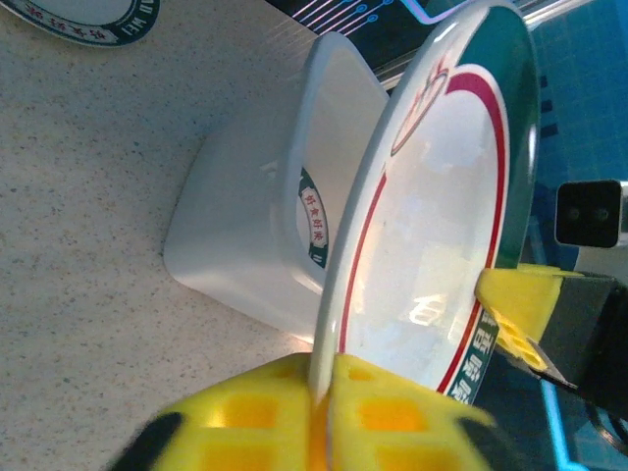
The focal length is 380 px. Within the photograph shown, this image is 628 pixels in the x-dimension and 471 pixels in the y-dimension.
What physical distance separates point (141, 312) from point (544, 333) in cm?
30.0

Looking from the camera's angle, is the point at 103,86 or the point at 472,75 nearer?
the point at 472,75

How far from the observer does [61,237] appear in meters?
0.290

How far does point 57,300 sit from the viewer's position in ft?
0.924

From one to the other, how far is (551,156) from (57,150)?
70.3 centimetres

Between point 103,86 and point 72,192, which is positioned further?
point 103,86

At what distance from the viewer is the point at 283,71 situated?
55.4 centimetres

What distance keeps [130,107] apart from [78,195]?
0.103 m

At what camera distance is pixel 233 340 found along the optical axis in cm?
40.2

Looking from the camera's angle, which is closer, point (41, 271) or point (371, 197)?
point (371, 197)

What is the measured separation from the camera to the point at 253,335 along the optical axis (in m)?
0.425

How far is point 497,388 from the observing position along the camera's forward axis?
713mm

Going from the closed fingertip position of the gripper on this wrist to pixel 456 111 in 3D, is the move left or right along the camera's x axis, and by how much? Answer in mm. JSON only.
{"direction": "right", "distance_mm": 51}

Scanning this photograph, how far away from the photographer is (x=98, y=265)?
0.309 meters

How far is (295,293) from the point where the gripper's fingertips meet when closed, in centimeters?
19.6

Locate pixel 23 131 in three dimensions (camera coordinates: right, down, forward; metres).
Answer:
(-0.217, -0.077, 0.282)

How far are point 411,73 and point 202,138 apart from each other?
37.2 centimetres

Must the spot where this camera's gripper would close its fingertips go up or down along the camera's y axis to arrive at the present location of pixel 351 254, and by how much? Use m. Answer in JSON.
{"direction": "up", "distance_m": 0.030}

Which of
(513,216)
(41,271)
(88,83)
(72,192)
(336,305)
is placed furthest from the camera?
(88,83)

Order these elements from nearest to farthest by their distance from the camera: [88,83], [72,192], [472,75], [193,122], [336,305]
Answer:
[336,305]
[472,75]
[72,192]
[88,83]
[193,122]

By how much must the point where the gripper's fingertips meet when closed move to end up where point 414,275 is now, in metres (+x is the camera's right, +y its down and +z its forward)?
(0.039, -0.018, 0.062)

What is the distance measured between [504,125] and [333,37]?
19.5cm

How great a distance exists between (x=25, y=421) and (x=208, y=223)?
7.15 inches

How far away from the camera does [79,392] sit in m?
0.283

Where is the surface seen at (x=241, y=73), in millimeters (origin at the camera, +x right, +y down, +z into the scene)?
(-92, -206, 484)

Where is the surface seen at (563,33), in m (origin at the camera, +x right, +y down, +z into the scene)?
(0.414, -0.333, 0.626)

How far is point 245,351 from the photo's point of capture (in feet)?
1.353
